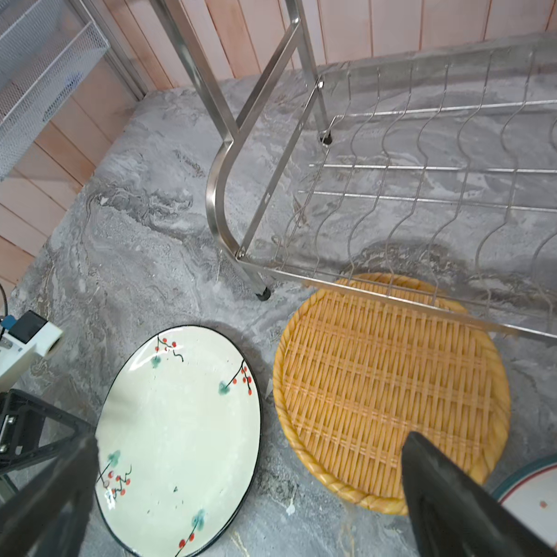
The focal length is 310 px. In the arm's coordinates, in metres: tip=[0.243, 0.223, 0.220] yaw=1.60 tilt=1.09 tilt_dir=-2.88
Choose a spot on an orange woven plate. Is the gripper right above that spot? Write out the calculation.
Orange woven plate: pixel (389, 385)
Going straight down, the gripper lands at: (346, 473)
Gap right in the image ≈ 0.045 m
Gap up in the image ≈ 0.059 m
Image right, in the arm's axes = (cos(yaw), sin(yaw)) = (cos(1.60), sin(1.60)) = (-0.029, 1.000)
Image up, in the arm's axes = (-sin(yaw), cos(yaw)) = (-1.000, -0.029)
Move = gap right · image right + gap up · image up = 0.045 · (-0.029, 1.000) + 0.059 · (-1.000, -0.029) = (-0.060, 0.043) m
Target = tip + move = (0.243, 0.223) + (-0.060, 0.043) = (0.183, 0.266) m
Length of the move = √((-0.060)² + 0.043²) = 0.074 m
Lined up (within 0.02 m)? 0.074 ≥ 0.02, so no
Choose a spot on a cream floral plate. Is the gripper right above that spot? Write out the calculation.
Cream floral plate: pixel (181, 434)
Going straight down, the gripper lands at: (346, 473)
Gap right in the image ≈ -0.163 m
Gap up in the image ≈ 0.038 m
Image right, in the arm's axes = (cos(yaw), sin(yaw)) = (cos(1.60), sin(1.60)) = (-0.029, 1.000)
Image up, in the arm's axes = (-sin(yaw), cos(yaw)) = (-1.000, -0.029)
Move = gap right · image right + gap up · image up = -0.163 · (-0.029, 1.000) + 0.038 · (-1.000, -0.029) = (-0.033, -0.164) m
Target = tip + move = (0.243, 0.223) + (-0.033, -0.164) = (0.210, 0.059) m
Length of the move = √((-0.033)² + (-0.164)²) = 0.167 m
Lined up (within 0.02 m)? 0.167 ≥ 0.02, so no
